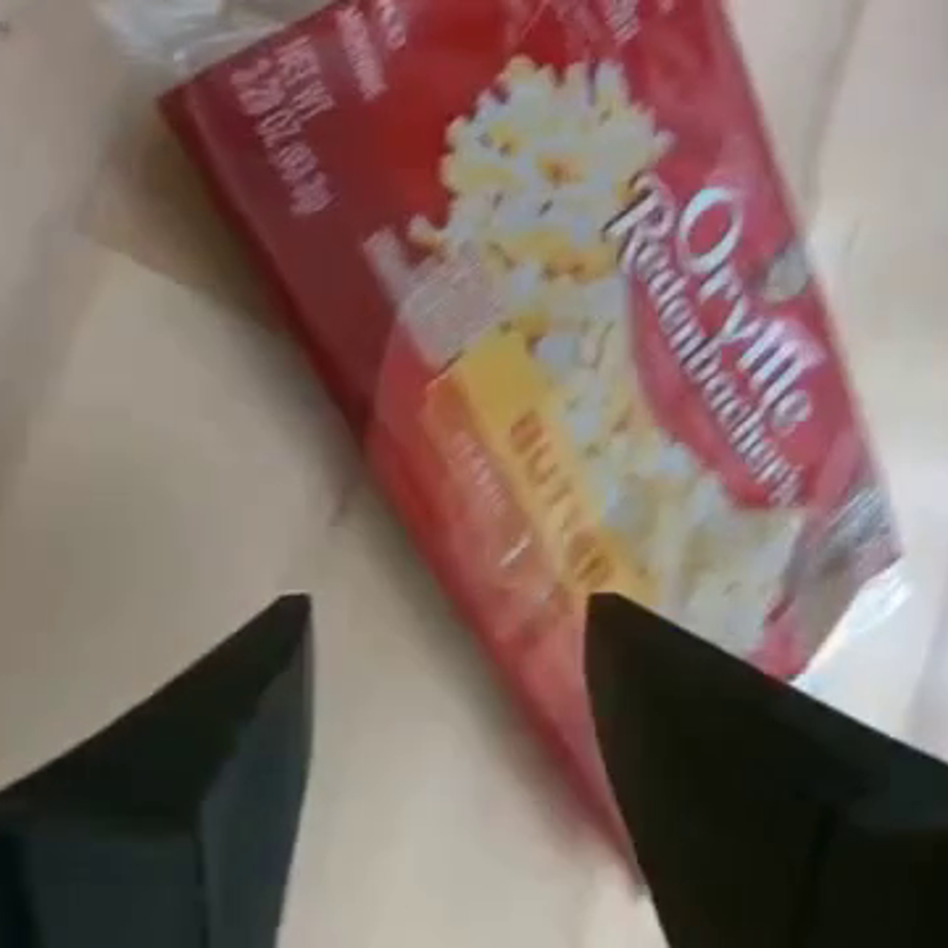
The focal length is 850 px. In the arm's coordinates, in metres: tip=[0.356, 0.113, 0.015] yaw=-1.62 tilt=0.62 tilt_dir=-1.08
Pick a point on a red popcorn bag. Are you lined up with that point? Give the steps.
Red popcorn bag: pixel (485, 161)
Going straight down, the gripper lands at: (346, 589)
Offset right in the picture ≈ 0.015 m
Offset up in the picture ≈ 0.065 m
Picture right, in the arm's axes = (cos(yaw), sin(yaw)) = (cos(-1.62), sin(-1.62)) = (-0.049, -0.999)
Picture up, in the arm's axes = (-sin(yaw), cos(yaw)) = (0.999, -0.049)
Move = offset right × picture right + offset up × picture up = 0.015 × (-0.049, -0.999) + 0.065 × (0.999, -0.049) = (0.064, -0.018) m
Goal = tip + move = (0.356, 0.113) + (0.064, -0.018) = (0.420, 0.095) m
Length of the move = √(0.064² + (-0.018)²) = 0.066 m
Lined up (within 0.02 m)? 0.066 ≥ 0.02, so no
